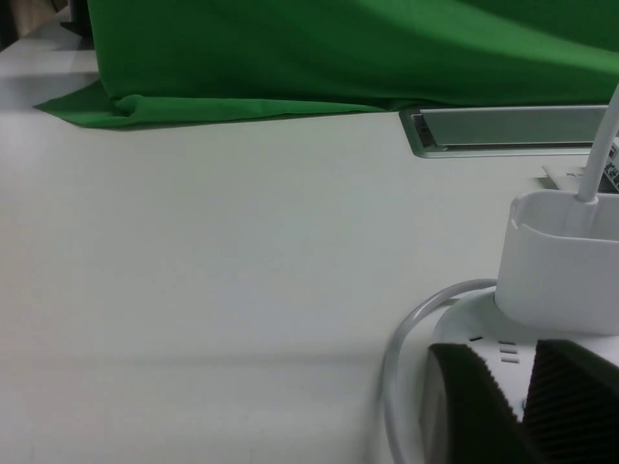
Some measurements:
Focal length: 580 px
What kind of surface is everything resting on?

Things are resting on a smooth, pale tabletop.

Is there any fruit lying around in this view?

No, there isn't any.

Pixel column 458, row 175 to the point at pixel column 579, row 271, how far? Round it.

0.21 m.

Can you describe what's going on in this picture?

A mostly bare pale surface stretches across the view, with green fabric draped along the far side. On the right there is a white device with an open container-like part on top, a pole rising near it and a pale cable curving around its base. Dark gripper fingers poke in at the bottom, and a flat grey-green object with a metallic rim lies near the fabric.

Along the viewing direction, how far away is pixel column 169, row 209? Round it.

0.45 m.

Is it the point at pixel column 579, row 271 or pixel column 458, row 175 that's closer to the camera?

The point at pixel column 579, row 271.

